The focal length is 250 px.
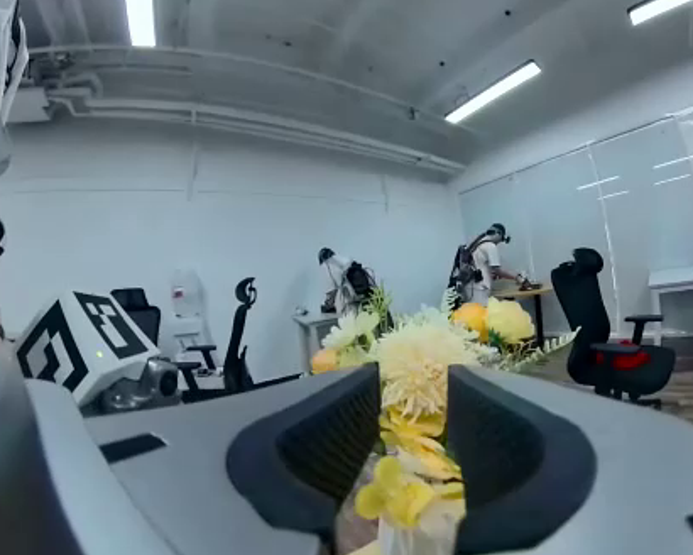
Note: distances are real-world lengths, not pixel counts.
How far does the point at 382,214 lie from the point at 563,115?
3102 millimetres

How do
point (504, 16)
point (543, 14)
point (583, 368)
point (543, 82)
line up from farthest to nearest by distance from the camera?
point (543, 82), point (504, 16), point (543, 14), point (583, 368)

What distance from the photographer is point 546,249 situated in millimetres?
2857

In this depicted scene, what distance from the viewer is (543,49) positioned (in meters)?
1.855

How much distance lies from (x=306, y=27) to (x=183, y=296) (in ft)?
10.666

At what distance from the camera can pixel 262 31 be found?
2247 millimetres

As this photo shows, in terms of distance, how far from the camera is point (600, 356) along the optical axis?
1.087m

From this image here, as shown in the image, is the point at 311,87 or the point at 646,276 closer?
the point at 646,276

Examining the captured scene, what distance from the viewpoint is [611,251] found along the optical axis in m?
2.054

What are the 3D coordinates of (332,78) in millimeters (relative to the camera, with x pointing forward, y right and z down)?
(2228, -252, -2026)

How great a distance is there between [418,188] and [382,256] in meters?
1.437

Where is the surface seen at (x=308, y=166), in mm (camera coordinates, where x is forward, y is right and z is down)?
(3353, -565, -1484)

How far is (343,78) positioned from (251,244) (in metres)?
2.645

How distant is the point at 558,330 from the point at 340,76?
4.835 meters

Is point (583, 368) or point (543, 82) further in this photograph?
point (543, 82)

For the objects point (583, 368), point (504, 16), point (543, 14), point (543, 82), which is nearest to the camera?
point (583, 368)

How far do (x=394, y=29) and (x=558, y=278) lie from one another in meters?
3.287

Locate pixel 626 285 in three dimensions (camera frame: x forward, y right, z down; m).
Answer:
(1.914, 3.221, 0.238)

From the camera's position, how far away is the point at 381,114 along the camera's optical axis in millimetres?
3529

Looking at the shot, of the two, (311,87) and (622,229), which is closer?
(622,229)

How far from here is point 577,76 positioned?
1.900 metres

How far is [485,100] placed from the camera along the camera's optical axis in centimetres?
222.1

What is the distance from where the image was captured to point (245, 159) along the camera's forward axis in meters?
3.011
